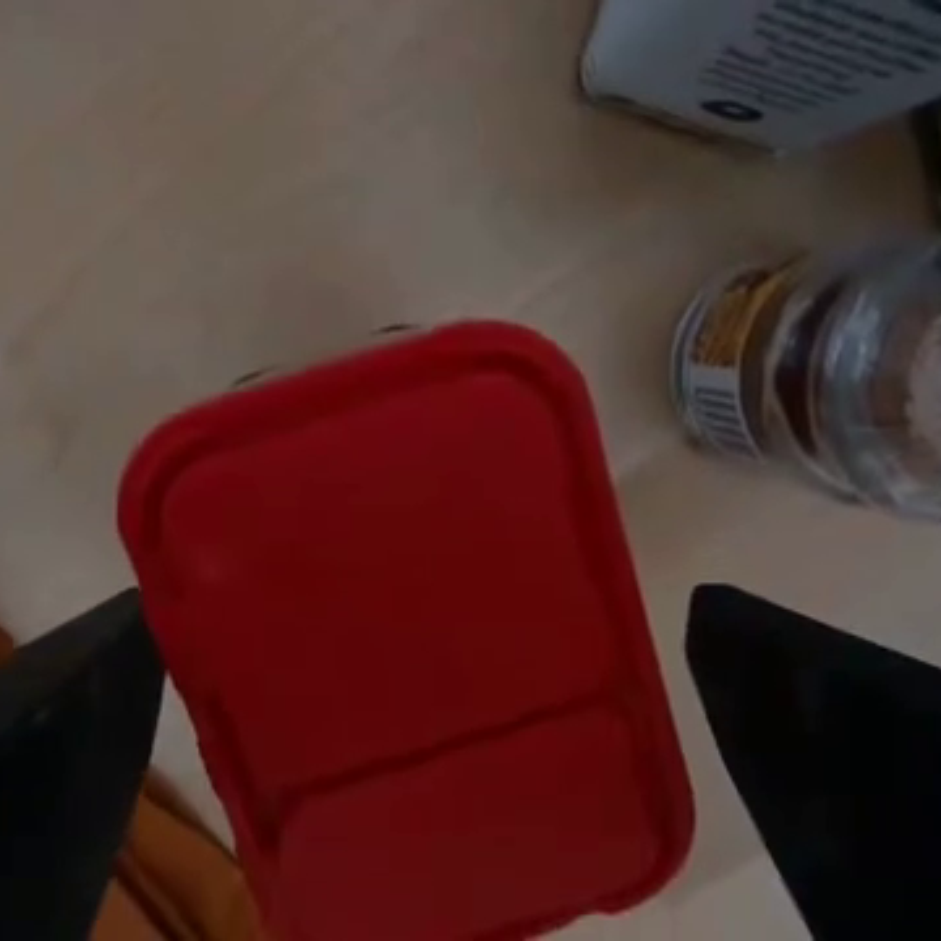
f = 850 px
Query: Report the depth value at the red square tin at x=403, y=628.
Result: Estimated at 8.2 cm.
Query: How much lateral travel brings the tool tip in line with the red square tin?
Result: 0.5 cm left, more or less.
